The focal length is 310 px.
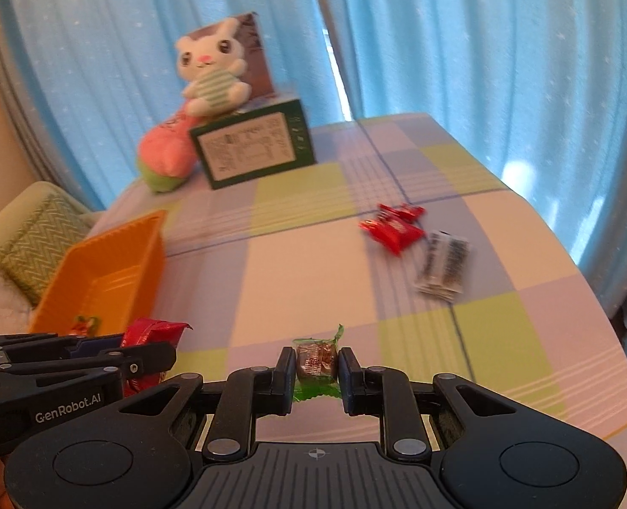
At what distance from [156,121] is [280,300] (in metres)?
0.880

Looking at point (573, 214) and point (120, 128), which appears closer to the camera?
point (573, 214)

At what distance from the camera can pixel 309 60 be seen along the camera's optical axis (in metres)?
0.659

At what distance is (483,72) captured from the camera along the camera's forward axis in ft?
1.991

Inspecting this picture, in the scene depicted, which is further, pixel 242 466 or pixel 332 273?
pixel 332 273

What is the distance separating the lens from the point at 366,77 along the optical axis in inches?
28.54

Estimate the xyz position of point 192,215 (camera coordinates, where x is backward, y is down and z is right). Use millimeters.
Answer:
(-523, -70, -210)

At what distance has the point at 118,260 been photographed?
445 millimetres

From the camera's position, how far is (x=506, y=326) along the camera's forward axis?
25.2cm

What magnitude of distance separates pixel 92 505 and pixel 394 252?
1.095 feet

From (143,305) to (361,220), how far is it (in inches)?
11.53

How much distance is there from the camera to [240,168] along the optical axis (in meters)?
0.557

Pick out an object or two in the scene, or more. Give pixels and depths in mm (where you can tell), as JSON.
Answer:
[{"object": "cushion", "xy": [37, 241]}, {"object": "green-wrapped candy", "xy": [316, 359], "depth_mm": 134}]

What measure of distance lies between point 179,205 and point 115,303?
0.792 feet

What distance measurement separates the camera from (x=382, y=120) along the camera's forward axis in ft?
2.266

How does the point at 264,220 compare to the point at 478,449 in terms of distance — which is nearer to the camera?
the point at 478,449

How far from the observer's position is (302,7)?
0.566 meters

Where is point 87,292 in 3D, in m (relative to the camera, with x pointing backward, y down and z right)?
(-0.429, 0.056, -0.375)
